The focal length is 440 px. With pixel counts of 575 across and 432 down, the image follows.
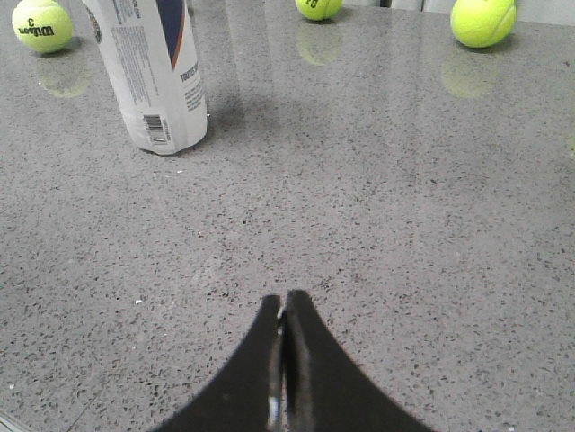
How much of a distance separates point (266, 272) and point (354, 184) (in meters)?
0.108

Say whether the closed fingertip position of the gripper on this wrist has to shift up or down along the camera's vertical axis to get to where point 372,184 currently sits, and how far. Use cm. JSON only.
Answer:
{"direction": "up", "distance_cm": 4.9}

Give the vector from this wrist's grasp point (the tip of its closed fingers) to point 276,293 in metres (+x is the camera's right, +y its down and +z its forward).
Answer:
(-0.008, 0.024, 0.164)

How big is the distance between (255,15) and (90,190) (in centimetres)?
38.4

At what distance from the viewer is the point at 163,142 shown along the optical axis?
0.388 metres

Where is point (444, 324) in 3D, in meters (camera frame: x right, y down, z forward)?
(0.092, 0.069, 0.257)

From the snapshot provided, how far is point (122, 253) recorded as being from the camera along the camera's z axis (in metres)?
0.314

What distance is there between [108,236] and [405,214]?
0.219m

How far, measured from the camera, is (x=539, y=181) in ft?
1.118

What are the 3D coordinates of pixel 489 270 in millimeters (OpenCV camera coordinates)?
(130, 41, 283)

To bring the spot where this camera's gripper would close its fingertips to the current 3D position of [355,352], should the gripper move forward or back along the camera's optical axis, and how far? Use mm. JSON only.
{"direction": "forward", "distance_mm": 131}

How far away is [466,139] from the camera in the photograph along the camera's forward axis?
15.17 inches

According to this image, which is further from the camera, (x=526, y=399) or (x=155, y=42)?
(x=155, y=42)

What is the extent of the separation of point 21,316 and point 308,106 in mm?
302

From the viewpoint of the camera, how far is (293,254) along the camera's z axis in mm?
303

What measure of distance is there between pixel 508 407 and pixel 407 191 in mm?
165

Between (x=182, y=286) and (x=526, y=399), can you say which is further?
(x=182, y=286)

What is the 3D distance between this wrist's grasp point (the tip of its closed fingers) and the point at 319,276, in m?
0.173

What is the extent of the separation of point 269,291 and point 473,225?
0.151 m

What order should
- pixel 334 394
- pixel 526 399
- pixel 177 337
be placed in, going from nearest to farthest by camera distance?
1. pixel 334 394
2. pixel 526 399
3. pixel 177 337

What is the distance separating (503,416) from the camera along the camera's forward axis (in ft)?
0.716

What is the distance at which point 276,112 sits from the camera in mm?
439

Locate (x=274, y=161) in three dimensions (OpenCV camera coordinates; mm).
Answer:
(-9, -38, 381)

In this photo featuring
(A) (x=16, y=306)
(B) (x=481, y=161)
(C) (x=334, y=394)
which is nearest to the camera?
(C) (x=334, y=394)

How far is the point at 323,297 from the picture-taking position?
10.86 inches

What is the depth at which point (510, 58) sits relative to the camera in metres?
0.487

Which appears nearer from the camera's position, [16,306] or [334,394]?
[334,394]
